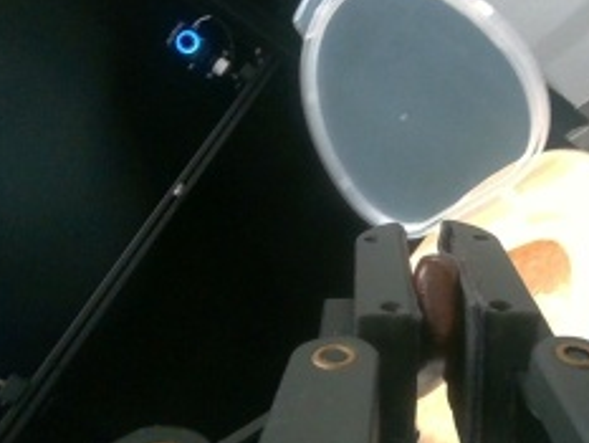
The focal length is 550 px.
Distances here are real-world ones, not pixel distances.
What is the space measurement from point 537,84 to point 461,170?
76mm

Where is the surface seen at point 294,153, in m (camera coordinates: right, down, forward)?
(0.006, -0.179, 1.470)

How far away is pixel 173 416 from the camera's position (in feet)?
3.903

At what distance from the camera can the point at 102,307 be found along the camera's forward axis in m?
1.189

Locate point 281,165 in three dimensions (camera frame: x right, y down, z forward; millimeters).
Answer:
(-27, -143, 1448)

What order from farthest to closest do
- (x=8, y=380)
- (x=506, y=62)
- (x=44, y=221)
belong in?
(x=44, y=221) → (x=8, y=380) → (x=506, y=62)

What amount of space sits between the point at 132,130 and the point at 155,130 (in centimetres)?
5.0

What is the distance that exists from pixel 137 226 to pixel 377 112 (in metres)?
1.049

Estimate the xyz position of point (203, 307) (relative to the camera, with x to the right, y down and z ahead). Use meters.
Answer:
(-0.199, 0.195, 1.274)

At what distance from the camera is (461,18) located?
220 mm

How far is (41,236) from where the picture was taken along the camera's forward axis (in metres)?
1.196

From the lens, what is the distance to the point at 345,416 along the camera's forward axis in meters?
0.061

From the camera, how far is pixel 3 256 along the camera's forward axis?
1.161 metres

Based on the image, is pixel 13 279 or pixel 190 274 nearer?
pixel 13 279

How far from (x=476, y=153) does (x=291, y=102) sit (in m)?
1.287

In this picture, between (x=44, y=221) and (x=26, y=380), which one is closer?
(x=26, y=380)

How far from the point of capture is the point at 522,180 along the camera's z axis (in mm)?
248

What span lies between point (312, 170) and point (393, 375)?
55.38 inches

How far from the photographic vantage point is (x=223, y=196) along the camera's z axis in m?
1.369

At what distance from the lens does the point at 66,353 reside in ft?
3.752

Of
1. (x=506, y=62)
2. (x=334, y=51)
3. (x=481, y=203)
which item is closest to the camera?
(x=506, y=62)

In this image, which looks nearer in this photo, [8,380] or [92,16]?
[8,380]

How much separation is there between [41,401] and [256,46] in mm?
993
